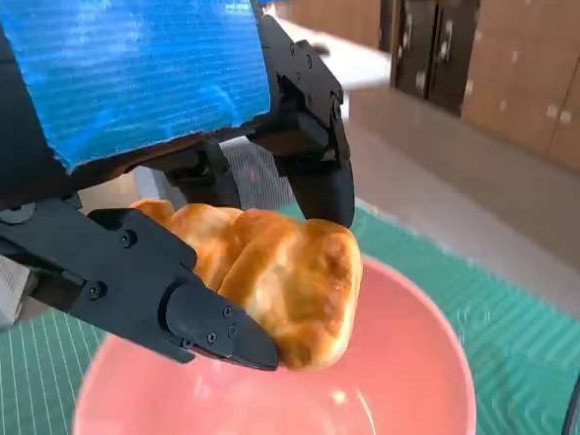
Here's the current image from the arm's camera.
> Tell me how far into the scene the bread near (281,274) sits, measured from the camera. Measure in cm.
It's 12.5 centimeters away.
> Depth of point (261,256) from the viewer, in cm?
12.2 centimeters, roughly.
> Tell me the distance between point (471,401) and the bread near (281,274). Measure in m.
approx 0.123 meters
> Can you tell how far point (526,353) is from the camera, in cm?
Roughly 30.4 centimeters from the viewpoint.
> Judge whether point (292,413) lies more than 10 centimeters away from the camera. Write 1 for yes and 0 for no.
1
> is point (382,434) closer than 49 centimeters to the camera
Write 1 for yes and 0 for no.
1
